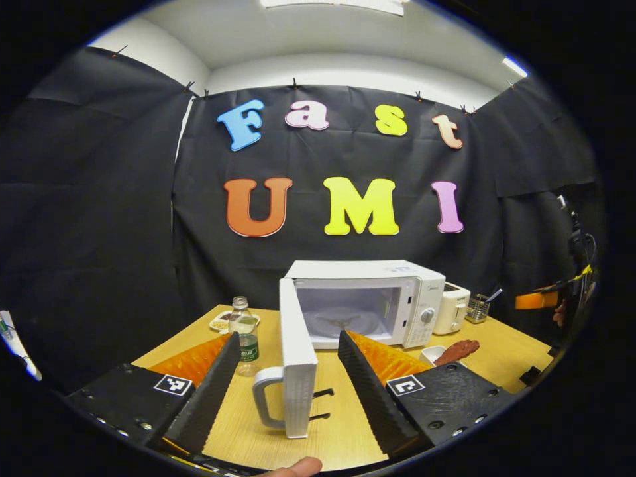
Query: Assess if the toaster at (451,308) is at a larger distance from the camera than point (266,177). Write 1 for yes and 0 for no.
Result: 0
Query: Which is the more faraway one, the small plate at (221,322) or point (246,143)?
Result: point (246,143)
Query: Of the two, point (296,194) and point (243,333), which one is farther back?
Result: point (296,194)
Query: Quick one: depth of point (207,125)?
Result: 0.831 m
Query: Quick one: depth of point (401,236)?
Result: 0.886 m
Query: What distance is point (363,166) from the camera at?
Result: 0.896 m
